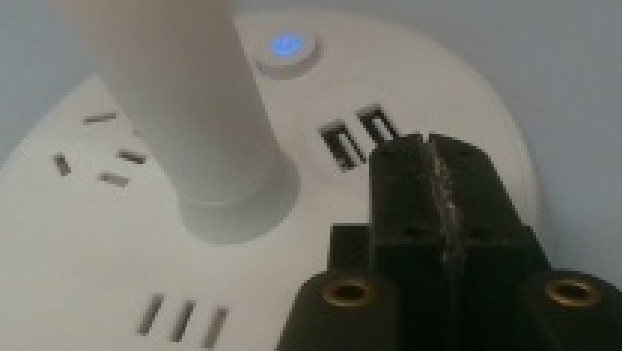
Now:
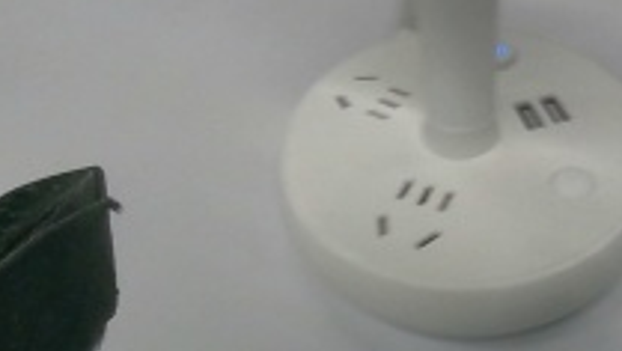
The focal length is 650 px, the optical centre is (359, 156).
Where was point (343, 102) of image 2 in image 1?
[64, 165]
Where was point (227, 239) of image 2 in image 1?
out of view
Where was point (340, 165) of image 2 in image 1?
[51, 282]
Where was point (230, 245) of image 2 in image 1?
out of view
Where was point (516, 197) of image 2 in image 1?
hidden
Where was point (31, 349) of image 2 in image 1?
on the gripper
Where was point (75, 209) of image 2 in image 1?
on the gripper
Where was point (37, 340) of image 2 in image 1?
on the gripper
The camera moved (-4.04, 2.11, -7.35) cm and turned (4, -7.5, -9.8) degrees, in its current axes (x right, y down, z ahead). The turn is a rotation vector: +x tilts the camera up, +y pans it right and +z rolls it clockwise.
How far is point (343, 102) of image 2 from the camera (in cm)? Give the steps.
Same point in image 1: (64, 165)
Lens distortion: small
With the camera's turn undone = (64, 165) rotated by (-4, 7.5, 9.8) degrees = (160, 168)
Parallax in x = 160 − 343 = -183 px
Pixels from centre = 160 − 359 = -199 px
Depth = (focal length × move right − pixels from centre × move ahead) / parallax = (650 × (-4.04) − (-199) × (-7.35)) / (-183) = (-2626 − 1462.65) / (-183) = -4088.65 / (-183) = 22.3 cm
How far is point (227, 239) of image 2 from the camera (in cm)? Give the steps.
Same point in image 1: out of view, so can't triangulate
Depth by eye ≈ 22.4 cm
